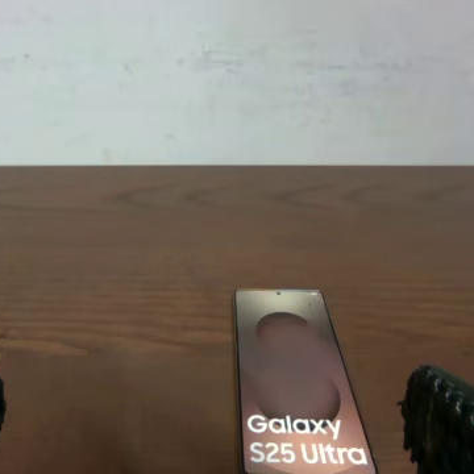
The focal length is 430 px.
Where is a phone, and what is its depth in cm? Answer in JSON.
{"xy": [302, 432], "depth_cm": 25.7}
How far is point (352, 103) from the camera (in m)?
0.587
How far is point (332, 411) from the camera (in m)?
0.270
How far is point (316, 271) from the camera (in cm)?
41.1
